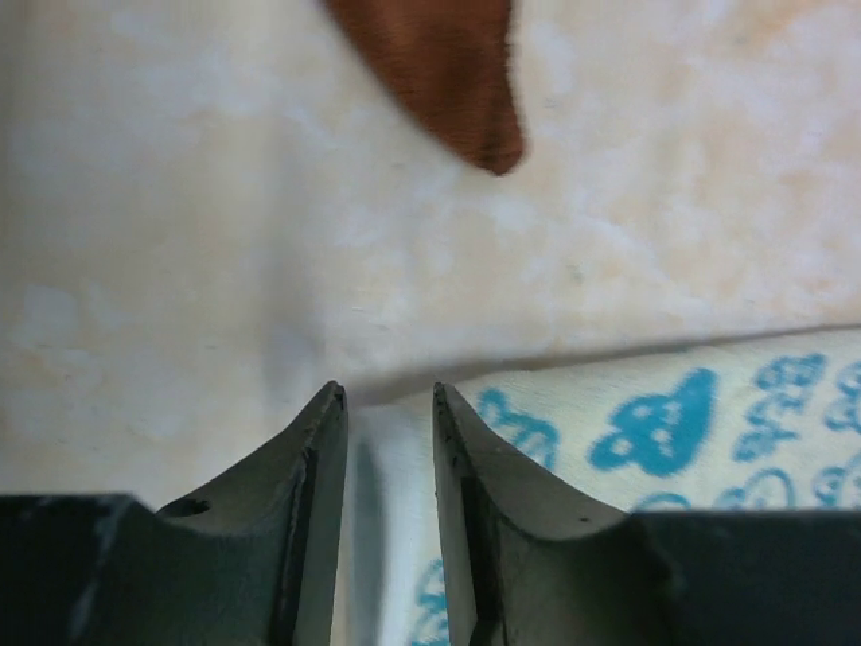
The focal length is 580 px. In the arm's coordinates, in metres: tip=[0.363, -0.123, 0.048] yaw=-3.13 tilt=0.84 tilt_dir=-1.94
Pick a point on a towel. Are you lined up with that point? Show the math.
Towel: pixel (789, 423)
Going straight down, the gripper lands at: (341, 371)
Error right in the image ≈ 0.224 m
Error up in the image ≈ -0.041 m
Image right, in the arm's axes = (cos(yaw), sin(yaw)) = (cos(-3.13), sin(-3.13)) = (-1.000, -0.012)
Image up, in the arm's axes = (-sin(yaw), cos(yaw)) = (0.012, -1.000)
Move = error right × image right + error up × image up = 0.224 × (-1.000, -0.012) + (-0.041) × (0.012, -1.000) = (-0.224, 0.038) m
Goal = tip + move = (0.363, -0.123) + (-0.224, 0.038) = (0.139, -0.085) m
Distance to move = √((-0.224)² + 0.038²) = 0.227 m
Lined up (within 0.02 m)? 0.227 ≥ 0.02, so no
